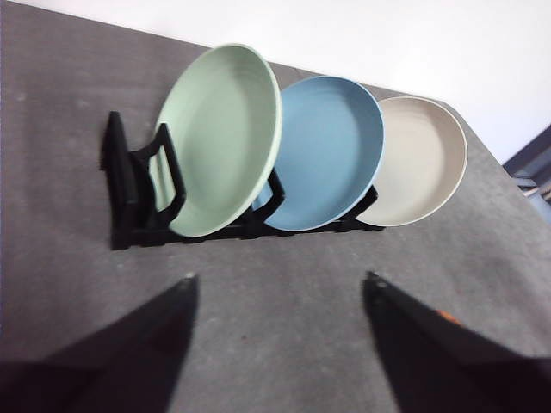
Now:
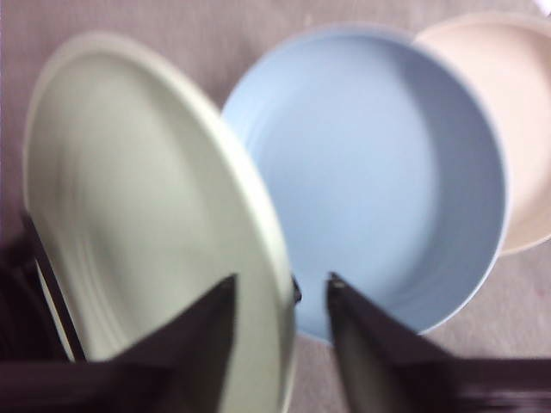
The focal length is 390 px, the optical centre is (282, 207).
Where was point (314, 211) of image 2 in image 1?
[301, 171]
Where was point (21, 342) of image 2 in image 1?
[139, 193]
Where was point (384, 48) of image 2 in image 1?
[340, 87]
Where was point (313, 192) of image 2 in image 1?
[302, 162]
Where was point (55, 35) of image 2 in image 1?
[169, 86]
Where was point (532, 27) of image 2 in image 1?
[427, 103]
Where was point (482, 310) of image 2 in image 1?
[413, 284]
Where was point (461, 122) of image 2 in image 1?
[371, 114]
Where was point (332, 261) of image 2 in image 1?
[308, 195]
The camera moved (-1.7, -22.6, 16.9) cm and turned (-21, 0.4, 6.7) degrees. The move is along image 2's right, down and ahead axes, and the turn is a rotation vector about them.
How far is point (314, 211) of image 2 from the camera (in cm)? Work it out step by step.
Match in image 1: (301, 171)
Lens distortion: small
Corrected for the turn = (301, 171) rotated by (21, -0.4, -6.7) degrees = (286, 13)
Disparity in y = 13 − 211 = -198 px
Pixels from centre = 13 − 207 = -194 px
Depth = (focal length × move down − pixels from centre × move ahead) ÷ disparity = (390 × (-22.6) − (-194) × 16.9) ÷ (-198) = (-8814 − (-3278.6)) ÷ (-198) = -5535.4 ÷ (-198) = 28.0 cm
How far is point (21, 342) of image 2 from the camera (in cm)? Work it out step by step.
Match in image 1: (139, 193)
Lens distortion: small
Corrected for the turn = (139, 193) rotated by (21, -0.4, -6.7) degrees = (115, 60)
Disparity in y = 60 − 342 = -282 px
Pixels from centre = 60 − 207 = -147 px
Depth = (focal length × move down − pixels from centre × move ahead) ÷ disparity = (390 × (-22.6) − (-147) × 16.9) ÷ (-282) = (-8814 − (-2484.3)) ÷ (-282) = -6329.7 ÷ (-282) = 22.4 cm
